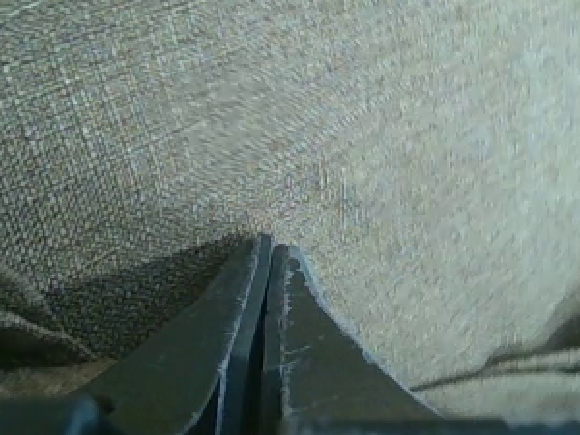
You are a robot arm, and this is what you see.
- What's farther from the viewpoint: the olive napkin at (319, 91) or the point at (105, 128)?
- Checking the olive napkin at (319, 91) against the point at (105, 128), the farther from the camera turns out to be the olive napkin at (319, 91).
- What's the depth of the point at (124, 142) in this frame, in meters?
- From where the picture was taken, the point at (124, 142) is about 0.126 m away.
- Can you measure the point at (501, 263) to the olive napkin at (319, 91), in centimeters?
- As the crow flies, the point at (501, 263) to the olive napkin at (319, 91) is 9.6 cm.
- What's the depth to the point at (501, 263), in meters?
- The depth of the point at (501, 263) is 0.222 m.
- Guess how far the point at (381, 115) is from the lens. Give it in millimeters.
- The range from the camera to the point at (381, 115) is 170 mm.
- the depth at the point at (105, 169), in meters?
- In camera coordinates, the point at (105, 169) has a depth of 0.125 m.
